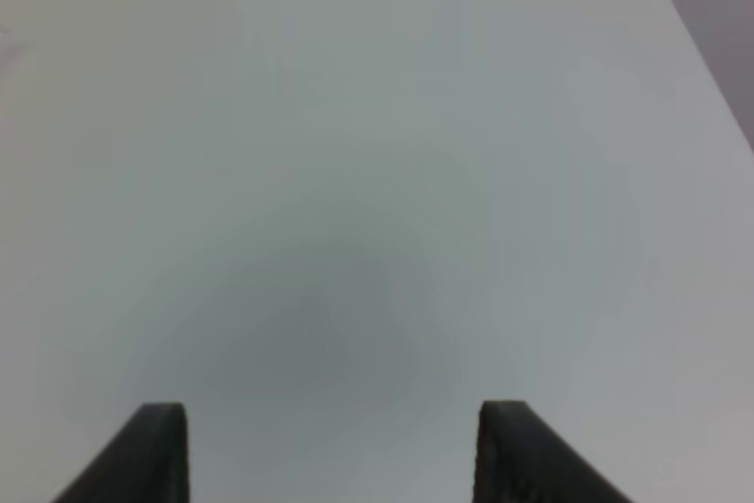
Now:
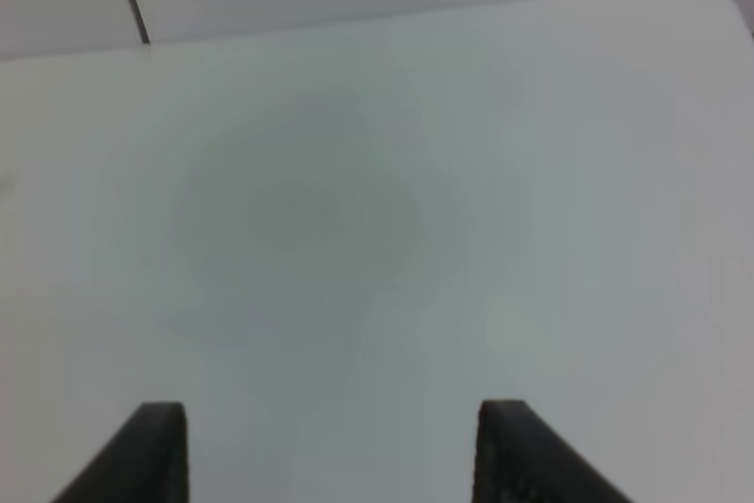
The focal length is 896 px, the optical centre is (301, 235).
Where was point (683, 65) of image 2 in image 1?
out of view
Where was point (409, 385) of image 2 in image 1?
[354, 164]
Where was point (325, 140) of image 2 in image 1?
[291, 13]
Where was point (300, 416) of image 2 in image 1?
[265, 185]
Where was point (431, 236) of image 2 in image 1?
[376, 72]
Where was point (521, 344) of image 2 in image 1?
[445, 136]
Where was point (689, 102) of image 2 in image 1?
out of view
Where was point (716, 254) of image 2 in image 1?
[603, 77]
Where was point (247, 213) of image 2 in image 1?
[225, 60]
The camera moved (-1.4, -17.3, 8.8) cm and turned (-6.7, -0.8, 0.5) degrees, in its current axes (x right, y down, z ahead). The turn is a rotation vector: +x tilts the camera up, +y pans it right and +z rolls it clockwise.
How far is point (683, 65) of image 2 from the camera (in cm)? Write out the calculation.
Match in image 1: out of view, so can't triangulate
Depth by eye ≈ 53.0 cm
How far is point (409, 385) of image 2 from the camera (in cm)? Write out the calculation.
Match in image 1: (354, 164)
Lens distortion: small
Without the rotation = (354, 164) rotated by (6.7, 0.8, -0.5) degrees = (366, 56)
Disparity in y = 56 - 385 = -329 px
Pixels from centre = 56 - 235 = -179 px
Depth = (focal length × move down - pixels from centre × move ahead) / disparity = (896 × (-17.3) - (-179) × 8.8) / (-329) = (-15500.8 - (-1575.2)) / (-329) = -13925.6 / (-329) = 42.3 cm
